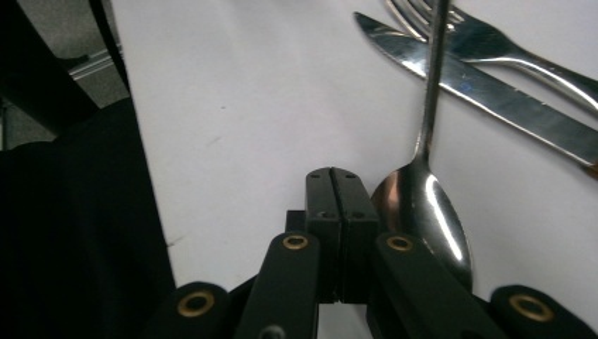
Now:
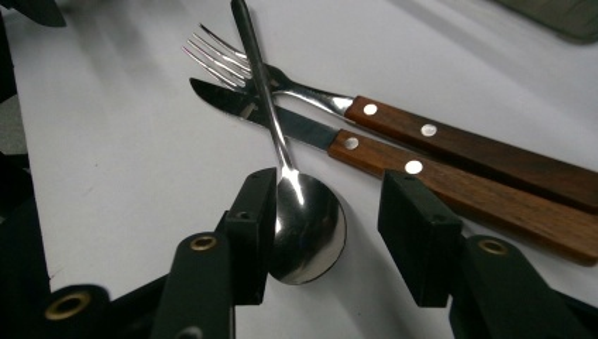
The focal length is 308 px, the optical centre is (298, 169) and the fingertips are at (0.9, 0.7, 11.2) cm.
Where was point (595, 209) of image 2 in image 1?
out of view
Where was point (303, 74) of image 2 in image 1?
[532, 42]
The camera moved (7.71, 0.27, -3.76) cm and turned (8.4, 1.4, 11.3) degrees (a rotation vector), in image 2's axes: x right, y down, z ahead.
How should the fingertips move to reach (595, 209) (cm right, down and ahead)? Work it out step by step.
In image 1: out of view, so can't triangulate
Estimated depth ~ 10.0 cm
Right of the camera = (x - centre x) * depth / focal length = (595 - 298) * 10.0 / 308 = 9.6 cm
Down from the camera = (y - centre y) * depth / focal length = (209 - 169) * 10.0 / 308 = 1.3 cm
Offset = (right, down, depth) - fingertips = (9.6, 1.3, 10.0) - (0.9, 0.7, 11.2) = (8.7, 0.6, -1.2) cm
Between the fingers? no
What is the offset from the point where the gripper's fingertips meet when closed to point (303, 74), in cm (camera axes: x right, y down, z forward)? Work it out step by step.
In image 1: (532, 42)
Lens distortion: small
Corrected for the turn = (532, 42) rotated by (-8.4, -1.4, -11.3) degrees = (485, 55)
Parallax in x = 485 - 303 = 182 px
Pixels from centre = 485 - 298 = 187 px
Depth = (focal length * move right - pixels from centre * move ahead) / parallax = (308 * 7.71 - 187 * (-3.76)) / 182 = (2374.68 - (-703.12)) / 182 = 3077.8 / 182 = 16.9 cm
Right of the camera = (x - centre x) * depth / focal length = (303 - 298) * 16.9 / 308 = 0.3 cm
Down from the camera = (y - centre y) * depth / focal length = (74 - 169) * 16.9 / 308 = -5.2 cm
Offset = (right, down, depth) - fingertips = (0.3, -5.2, 16.9) - (0.9, 0.7, 11.2) = (-0.6, -5.9, 5.7) cm
Between the fingers? no
